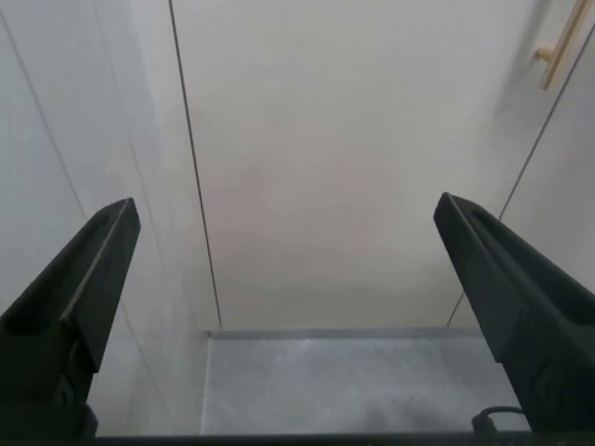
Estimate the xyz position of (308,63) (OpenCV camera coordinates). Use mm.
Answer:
(10, -167, 428)

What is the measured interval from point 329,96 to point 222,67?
120 mm

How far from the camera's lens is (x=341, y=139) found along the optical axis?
494mm

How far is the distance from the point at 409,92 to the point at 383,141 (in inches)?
2.55

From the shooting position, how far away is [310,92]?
0.450 meters

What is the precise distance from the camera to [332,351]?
82.5 centimetres

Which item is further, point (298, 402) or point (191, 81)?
point (298, 402)

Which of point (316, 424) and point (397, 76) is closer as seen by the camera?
point (397, 76)

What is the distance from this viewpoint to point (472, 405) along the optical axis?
0.776m

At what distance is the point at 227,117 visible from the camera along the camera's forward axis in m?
0.461

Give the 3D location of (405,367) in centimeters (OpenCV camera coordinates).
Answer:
(21.1, 28.4, 81.3)

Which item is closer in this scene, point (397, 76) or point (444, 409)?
point (397, 76)

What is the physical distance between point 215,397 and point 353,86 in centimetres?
60.1

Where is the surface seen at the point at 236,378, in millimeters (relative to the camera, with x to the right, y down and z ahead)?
(-120, 301, 772)

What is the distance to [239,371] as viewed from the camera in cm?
78.1

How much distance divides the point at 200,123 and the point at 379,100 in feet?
0.673

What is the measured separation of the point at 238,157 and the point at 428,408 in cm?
59.1

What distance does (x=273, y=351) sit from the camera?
2.673ft

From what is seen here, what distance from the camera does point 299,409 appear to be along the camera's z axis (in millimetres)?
747

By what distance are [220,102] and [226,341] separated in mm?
532

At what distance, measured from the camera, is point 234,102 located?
44.9cm
